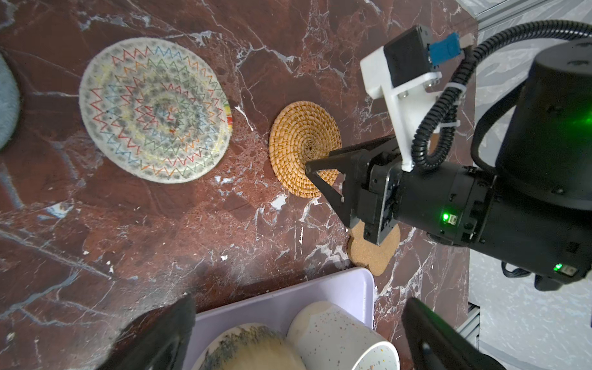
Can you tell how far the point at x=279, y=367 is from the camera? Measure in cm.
16.0
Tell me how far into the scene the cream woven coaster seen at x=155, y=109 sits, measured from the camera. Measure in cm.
17.4
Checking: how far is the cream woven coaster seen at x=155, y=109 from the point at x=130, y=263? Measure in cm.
11.7
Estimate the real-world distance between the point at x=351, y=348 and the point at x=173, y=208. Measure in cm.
19.5
